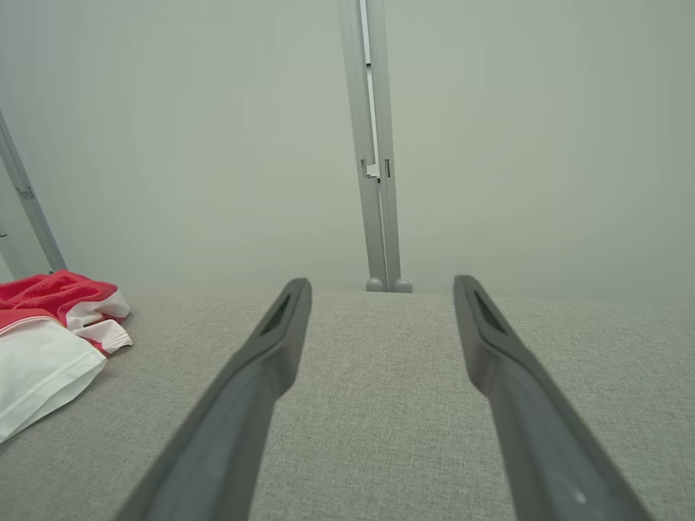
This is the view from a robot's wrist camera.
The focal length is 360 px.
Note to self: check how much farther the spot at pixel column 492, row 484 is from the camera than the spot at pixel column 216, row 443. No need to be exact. 153 millimeters
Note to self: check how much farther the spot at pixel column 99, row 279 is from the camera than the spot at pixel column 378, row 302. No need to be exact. 639 millimeters
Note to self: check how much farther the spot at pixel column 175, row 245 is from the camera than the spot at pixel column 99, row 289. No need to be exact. 514 millimeters
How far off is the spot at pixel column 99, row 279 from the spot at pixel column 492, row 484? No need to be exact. 1215 millimeters
